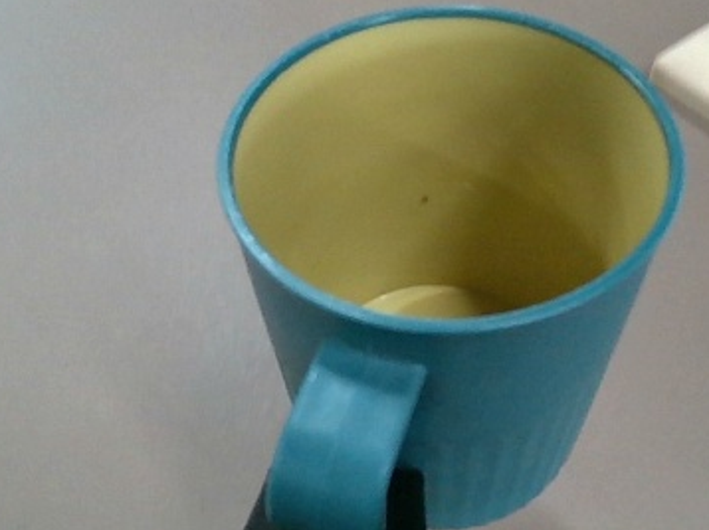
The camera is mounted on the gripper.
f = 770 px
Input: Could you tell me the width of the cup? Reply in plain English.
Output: Looks like 7 cm.
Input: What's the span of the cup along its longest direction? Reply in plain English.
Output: 11 cm or so.
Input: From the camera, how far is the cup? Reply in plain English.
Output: About 19 cm.
